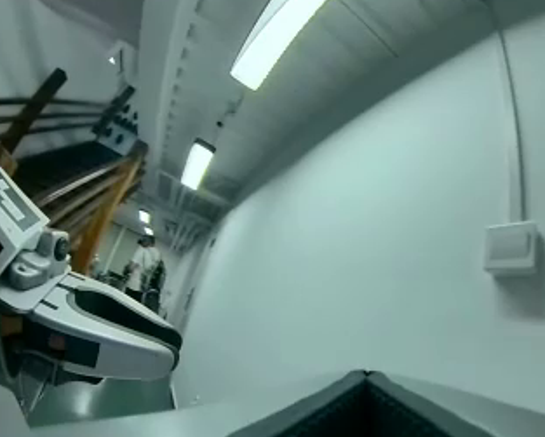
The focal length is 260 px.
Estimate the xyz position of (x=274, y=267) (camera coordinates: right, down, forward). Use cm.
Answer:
(0.3, 23.9, 131.1)

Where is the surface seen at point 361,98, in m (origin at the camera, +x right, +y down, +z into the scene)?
(0.451, -0.679, 1.349)

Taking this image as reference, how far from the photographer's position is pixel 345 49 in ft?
4.480

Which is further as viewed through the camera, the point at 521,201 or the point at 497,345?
the point at 521,201

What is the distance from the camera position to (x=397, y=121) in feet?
2.925

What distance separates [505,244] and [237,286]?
1604 mm

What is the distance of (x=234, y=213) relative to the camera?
3.089 m

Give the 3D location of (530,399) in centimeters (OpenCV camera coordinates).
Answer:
(33.7, 25.7, 19.2)

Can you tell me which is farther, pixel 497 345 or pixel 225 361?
pixel 225 361

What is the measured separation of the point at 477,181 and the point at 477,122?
0.665ft

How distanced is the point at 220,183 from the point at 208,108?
4.584ft

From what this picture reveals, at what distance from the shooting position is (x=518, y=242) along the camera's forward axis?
286 mm

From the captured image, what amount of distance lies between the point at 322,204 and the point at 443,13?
1.101 meters

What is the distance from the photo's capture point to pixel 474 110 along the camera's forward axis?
550 mm

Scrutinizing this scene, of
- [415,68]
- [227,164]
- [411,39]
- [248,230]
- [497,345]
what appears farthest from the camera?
[227,164]

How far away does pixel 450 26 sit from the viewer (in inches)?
35.06

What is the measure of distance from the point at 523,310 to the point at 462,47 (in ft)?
3.230

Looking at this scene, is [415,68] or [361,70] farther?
[361,70]

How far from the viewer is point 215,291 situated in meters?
2.326

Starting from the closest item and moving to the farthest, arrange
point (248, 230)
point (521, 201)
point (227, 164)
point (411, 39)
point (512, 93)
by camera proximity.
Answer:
point (521, 201)
point (512, 93)
point (411, 39)
point (248, 230)
point (227, 164)

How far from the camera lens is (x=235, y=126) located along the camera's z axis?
97.78 inches

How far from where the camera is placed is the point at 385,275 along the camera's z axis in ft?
1.943

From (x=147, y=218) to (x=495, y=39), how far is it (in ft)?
18.535
